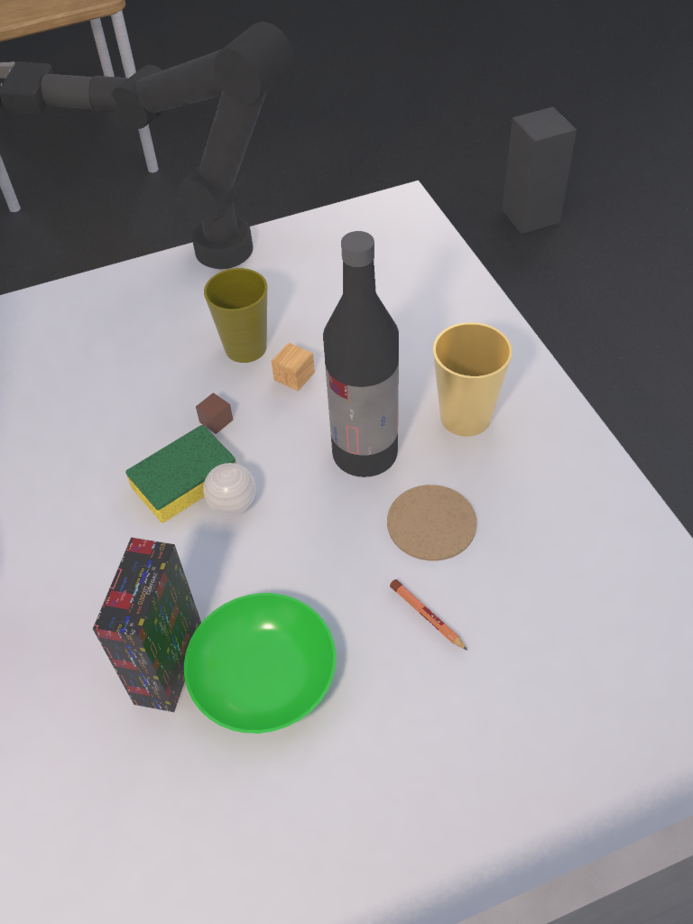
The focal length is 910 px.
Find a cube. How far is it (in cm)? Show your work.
Location: (293, 366)
Opposite edges: (275, 358), (311, 375)
Span in pixels = √((311 - 275)² + (375 - 358)²) = 40 px
Physical span ≈ 5.1 cm
Distance = focal length · physical span / span in pixels = 910 · 5.1 / 40 = 116.0 cm
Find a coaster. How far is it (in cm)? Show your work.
Location: (431, 522)
Opposite edges: (387, 522), (476, 522)
Span in pixels = 476 - 387 = 89 px
Physical span ≈ 9.6 cm
Distance = focal length · physical span / span in pixels = 910 · 9.6 / 89 = 98.2 cm
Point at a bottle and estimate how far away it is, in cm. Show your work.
Location: (362, 367)
Opposite edges: (324, 354), (398, 354)
Span in pixels = 398 - 324 = 74 px
Physical span ≈ 7.4 cm
Distance = focal length · physical span / span in pixels = 910 · 7.4 / 74 = 91.0 cm
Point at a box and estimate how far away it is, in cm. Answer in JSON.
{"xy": [149, 623], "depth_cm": 76.4}
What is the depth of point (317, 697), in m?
0.842
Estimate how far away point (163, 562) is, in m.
0.787
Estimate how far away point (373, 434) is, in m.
0.973
